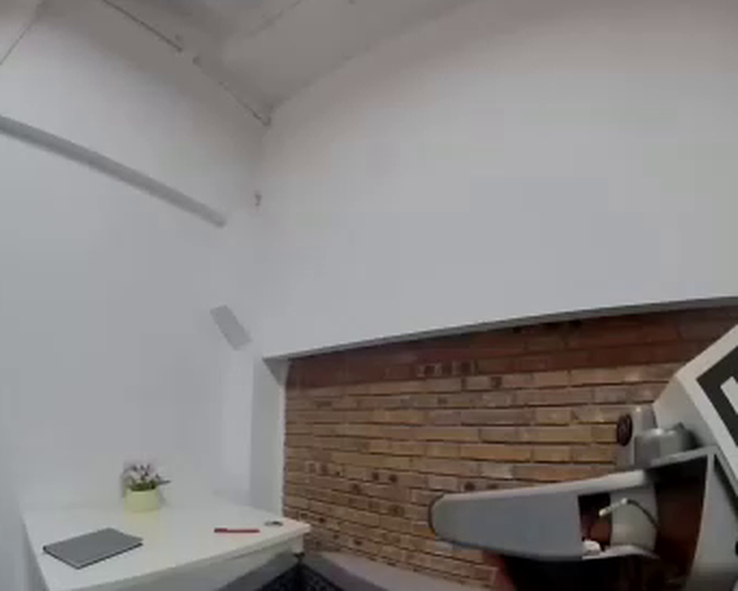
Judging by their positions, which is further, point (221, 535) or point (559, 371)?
point (559, 371)

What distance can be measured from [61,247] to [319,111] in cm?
164.3

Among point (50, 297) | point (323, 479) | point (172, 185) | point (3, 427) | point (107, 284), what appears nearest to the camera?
point (3, 427)

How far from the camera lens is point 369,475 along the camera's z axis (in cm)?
124.4

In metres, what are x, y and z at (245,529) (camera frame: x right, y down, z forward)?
(-0.382, 0.748, 0.822)

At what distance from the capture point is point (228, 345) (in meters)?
1.597

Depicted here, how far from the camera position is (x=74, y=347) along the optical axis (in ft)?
3.053

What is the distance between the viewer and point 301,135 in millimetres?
2016

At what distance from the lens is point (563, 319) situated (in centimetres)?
107.5

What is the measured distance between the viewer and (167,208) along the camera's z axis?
148.8 centimetres

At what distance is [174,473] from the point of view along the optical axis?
111.2 centimetres

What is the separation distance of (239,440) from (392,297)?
0.989 metres

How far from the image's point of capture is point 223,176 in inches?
71.27

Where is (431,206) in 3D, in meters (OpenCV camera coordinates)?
(0.256, -0.362, 1.387)

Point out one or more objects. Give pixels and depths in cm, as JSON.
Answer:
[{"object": "small potted plant", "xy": [141, 479], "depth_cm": 87.6}, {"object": "red pen", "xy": [234, 531], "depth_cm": 79.0}]

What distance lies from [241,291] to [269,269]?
22.2 centimetres

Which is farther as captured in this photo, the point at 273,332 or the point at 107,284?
the point at 273,332

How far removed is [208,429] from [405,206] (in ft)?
4.480
